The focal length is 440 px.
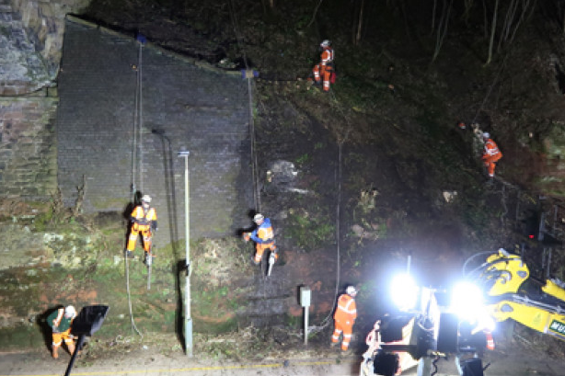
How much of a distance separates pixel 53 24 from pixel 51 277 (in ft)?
24.3

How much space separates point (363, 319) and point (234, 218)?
4.59 metres

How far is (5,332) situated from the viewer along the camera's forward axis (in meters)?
11.3

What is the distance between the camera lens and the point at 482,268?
8.40 metres

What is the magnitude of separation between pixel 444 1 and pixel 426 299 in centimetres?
1552

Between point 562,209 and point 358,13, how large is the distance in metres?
11.4

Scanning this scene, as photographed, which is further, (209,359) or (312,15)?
(312,15)

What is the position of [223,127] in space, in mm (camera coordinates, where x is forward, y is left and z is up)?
(13775, 1848, 1891)

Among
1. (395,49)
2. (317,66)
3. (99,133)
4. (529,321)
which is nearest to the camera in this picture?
(529,321)

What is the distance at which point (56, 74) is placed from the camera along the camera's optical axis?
13446 millimetres

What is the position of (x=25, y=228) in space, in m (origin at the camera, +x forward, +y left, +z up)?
(11.86, 6.89, -1.09)

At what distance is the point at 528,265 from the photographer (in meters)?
12.5

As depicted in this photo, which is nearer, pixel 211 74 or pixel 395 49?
pixel 211 74

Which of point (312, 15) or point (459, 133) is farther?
point (312, 15)

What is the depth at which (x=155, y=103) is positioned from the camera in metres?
13.7

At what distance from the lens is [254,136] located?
13891mm

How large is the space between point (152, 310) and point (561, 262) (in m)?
11.9

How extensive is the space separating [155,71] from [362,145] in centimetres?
702

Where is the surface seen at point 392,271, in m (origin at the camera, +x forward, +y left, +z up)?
(12.35, -3.13, -2.38)

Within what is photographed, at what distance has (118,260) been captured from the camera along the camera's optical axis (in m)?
11.9

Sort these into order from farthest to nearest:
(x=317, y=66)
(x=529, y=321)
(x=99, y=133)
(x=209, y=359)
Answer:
1. (x=317, y=66)
2. (x=99, y=133)
3. (x=209, y=359)
4. (x=529, y=321)

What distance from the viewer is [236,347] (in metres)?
11.1

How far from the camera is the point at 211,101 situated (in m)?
14.0
